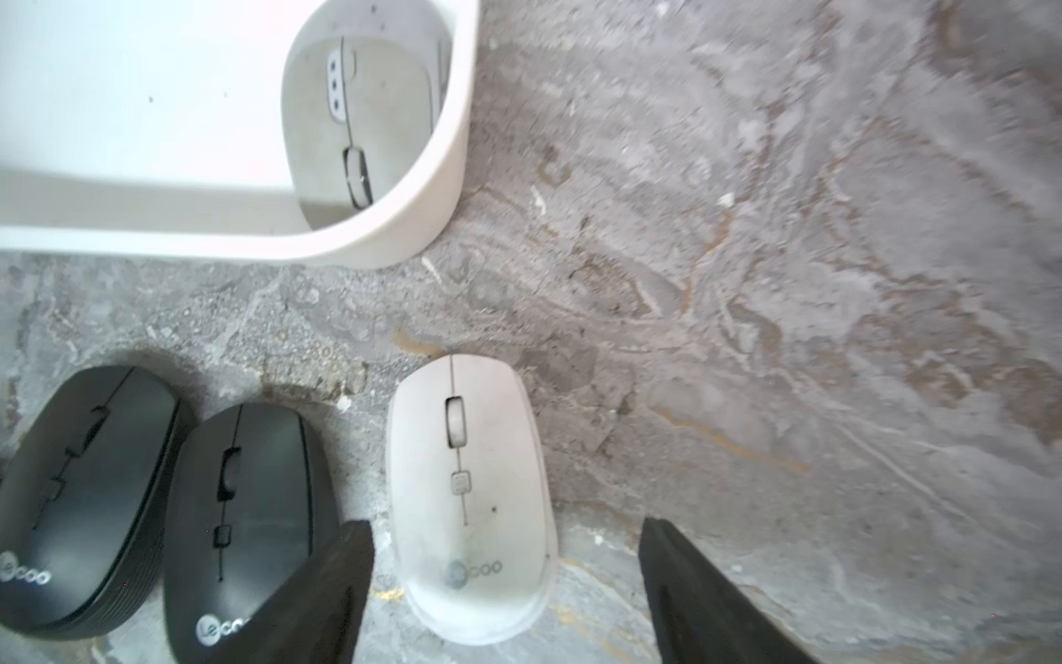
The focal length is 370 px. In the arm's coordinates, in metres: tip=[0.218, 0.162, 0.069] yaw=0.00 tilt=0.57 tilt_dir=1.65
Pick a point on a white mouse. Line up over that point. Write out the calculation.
White mouse: pixel (473, 531)
Spot straight below the gripper: (530, 496)
Offset right in the image: about -0.019 m
Offset up in the image: about -0.010 m
Image right, in the arm's axes = (cos(yaw), sin(yaw)) = (cos(0.00), sin(0.00)) = (1.000, 0.000)
Image up, in the arm's axes = (-sin(yaw), cos(yaw)) = (0.000, 1.000)
Move = offset right * image right + offset up * image up = -0.019 * (1.000, 0.000) + (-0.010) * (0.000, 1.000) = (-0.019, -0.010) m
Target = tip + move = (0.218, 0.162) + (-0.019, -0.010) = (0.199, 0.152) m
Distance to move = sqrt((-0.019)^2 + (-0.010)^2) = 0.021 m
Lined up to begin with (within 0.02 m)? 0.021 >= 0.02, so no
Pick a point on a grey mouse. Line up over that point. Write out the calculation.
Grey mouse: pixel (86, 480)
Spot straight below the gripper: (530, 496)
Offset right in the image: about -0.163 m
Offset up in the image: about 0.002 m
Image right, in the arm's axes = (cos(yaw), sin(yaw)) = (cos(0.00), sin(0.00)) = (1.000, 0.000)
Image up, in the arm's axes = (-sin(yaw), cos(yaw)) = (0.000, 1.000)
Move = offset right * image right + offset up * image up = -0.163 * (1.000, 0.000) + 0.002 * (0.000, 1.000) = (-0.163, 0.002) m
Target = tip + move = (0.218, 0.162) + (-0.163, 0.002) = (0.055, 0.164) m
Distance to move = sqrt((-0.163)^2 + 0.002^2) = 0.163 m
Lined up to begin with (within 0.02 m)? 0.163 >= 0.02, so no
